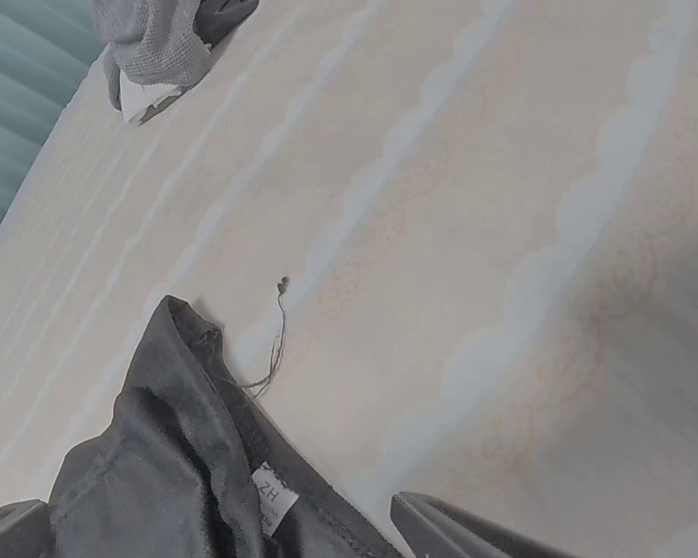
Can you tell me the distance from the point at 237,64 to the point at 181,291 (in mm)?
192

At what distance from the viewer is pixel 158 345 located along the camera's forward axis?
5.99 inches

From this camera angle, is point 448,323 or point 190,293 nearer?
point 448,323

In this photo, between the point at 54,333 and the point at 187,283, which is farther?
the point at 54,333

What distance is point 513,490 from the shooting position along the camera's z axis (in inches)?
3.55

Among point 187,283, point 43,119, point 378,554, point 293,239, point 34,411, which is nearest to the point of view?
point 378,554

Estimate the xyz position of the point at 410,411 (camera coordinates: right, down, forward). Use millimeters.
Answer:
(20, 39, 114)

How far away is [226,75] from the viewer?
268 millimetres

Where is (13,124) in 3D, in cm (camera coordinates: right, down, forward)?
(-114.3, -61.8, 94.4)

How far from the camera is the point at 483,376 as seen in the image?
0.108 m

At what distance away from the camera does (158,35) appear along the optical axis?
0.253 m

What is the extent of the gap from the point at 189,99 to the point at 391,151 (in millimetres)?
224

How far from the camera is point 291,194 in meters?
0.180

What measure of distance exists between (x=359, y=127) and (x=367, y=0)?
0.106 m

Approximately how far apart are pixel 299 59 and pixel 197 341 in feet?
0.605

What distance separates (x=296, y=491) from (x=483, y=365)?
7.0cm

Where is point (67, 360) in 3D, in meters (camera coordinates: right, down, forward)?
(-0.219, 0.064, 0.234)

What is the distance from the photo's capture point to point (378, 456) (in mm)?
112

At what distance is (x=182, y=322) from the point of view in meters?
0.162

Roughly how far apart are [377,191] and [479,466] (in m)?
0.105

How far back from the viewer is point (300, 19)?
0.795 ft

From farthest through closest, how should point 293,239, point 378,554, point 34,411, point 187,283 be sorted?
point 34,411
point 187,283
point 293,239
point 378,554

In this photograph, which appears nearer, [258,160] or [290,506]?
[290,506]
